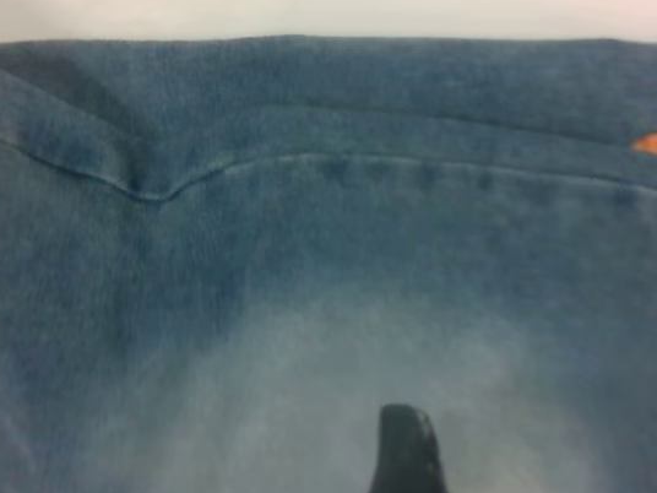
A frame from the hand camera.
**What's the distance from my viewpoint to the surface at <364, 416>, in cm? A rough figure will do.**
approximately 22 cm

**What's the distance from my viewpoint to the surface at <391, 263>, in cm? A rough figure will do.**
approximately 23 cm

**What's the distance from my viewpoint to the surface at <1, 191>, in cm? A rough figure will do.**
approximately 24 cm

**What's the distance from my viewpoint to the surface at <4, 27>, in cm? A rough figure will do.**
approximately 35 cm

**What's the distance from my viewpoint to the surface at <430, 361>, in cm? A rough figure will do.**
approximately 22 cm

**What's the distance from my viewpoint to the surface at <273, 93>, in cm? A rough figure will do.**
approximately 27 cm

